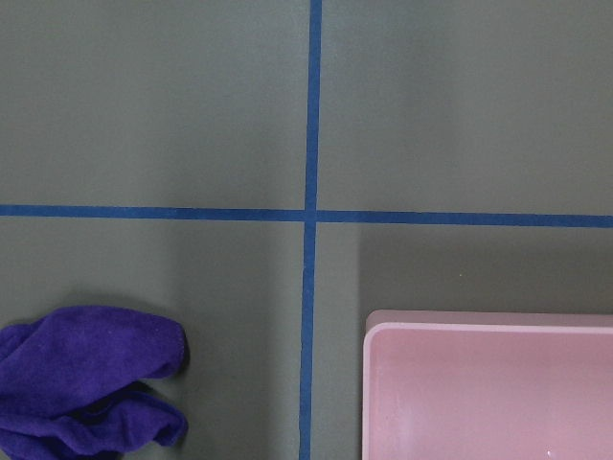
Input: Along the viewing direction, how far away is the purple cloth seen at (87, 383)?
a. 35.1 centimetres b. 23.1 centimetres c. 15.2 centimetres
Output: a
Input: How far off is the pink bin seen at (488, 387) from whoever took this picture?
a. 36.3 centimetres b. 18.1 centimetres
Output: a
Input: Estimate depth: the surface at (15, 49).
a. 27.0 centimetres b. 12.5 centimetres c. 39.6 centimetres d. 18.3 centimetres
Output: c
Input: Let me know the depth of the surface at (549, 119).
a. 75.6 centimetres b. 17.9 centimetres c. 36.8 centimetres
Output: c
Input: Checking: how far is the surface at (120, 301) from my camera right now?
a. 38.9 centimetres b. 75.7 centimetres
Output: a
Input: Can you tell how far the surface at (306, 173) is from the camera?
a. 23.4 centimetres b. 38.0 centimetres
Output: b
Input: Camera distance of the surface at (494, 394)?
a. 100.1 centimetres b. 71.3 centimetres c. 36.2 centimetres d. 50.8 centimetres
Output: c
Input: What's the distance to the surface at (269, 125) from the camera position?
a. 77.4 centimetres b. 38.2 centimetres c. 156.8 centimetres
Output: b
